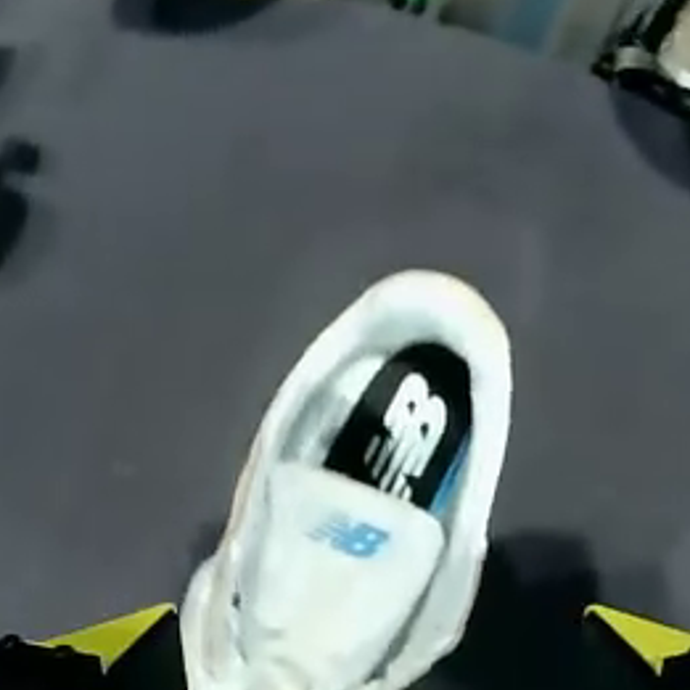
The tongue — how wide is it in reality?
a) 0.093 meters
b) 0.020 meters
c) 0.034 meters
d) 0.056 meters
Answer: d
